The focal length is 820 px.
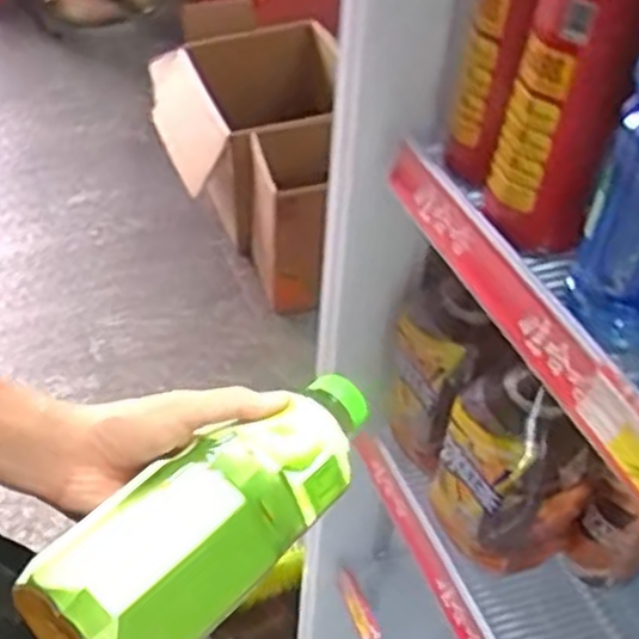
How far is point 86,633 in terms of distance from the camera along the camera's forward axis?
0.343 metres

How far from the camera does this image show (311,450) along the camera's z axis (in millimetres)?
427

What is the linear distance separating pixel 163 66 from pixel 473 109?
8.110ft

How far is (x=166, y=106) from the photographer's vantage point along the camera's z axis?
267.1 cm

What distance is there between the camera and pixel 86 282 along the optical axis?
239.4cm

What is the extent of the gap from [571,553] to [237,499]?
0.326 metres

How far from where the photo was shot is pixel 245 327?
233.9 centimetres

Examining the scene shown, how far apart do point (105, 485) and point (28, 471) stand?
0.145 feet

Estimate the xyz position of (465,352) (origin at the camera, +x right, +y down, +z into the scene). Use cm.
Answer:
(9.8, 2.8, 59.9)

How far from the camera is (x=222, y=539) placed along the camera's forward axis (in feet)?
1.325

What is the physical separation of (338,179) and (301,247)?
148.0 cm

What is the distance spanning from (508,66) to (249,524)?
28.3 cm

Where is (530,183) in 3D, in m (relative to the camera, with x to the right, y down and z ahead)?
(0.107, -0.066, 0.477)

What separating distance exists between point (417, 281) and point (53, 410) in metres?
0.346

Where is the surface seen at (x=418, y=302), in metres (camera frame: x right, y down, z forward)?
(0.071, -0.007, 0.653)

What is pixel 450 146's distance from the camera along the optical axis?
55.6cm

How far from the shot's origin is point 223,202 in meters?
2.525

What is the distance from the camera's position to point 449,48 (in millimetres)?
547
